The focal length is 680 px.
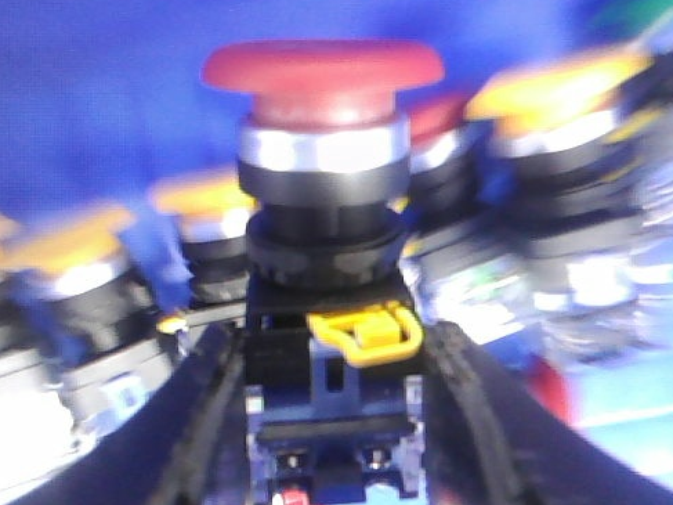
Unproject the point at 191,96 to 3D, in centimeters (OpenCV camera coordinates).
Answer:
(-4.7, -5.1, 21.8)

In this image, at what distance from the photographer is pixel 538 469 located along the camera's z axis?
73 millimetres

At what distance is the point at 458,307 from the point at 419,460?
0.469 ft

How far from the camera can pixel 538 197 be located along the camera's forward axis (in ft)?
0.69

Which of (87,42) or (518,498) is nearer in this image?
(518,498)

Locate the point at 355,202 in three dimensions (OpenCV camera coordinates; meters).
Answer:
(0.003, -0.008, 0.111)

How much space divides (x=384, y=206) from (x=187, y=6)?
127mm

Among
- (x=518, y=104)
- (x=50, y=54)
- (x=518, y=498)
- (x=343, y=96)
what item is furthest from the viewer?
(x=50, y=54)

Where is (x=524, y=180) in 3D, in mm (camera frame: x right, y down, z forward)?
(57, -22, 208)

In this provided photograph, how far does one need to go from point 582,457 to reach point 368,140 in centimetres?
5.5

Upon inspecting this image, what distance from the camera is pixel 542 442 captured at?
7.9 cm

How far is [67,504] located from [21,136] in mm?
180

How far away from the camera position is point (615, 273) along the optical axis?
213mm

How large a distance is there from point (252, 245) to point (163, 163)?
121mm

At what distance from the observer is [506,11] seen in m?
0.22

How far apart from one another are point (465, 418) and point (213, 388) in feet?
0.12

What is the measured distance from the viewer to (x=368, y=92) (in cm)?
10.5

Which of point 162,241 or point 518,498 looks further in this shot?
point 162,241

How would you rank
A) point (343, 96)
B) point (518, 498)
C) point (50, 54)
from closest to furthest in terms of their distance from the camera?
point (518, 498)
point (343, 96)
point (50, 54)

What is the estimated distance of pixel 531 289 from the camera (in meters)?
0.21

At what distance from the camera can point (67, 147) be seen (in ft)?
0.73

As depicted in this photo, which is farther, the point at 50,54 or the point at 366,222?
the point at 50,54

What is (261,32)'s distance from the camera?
0.21 meters
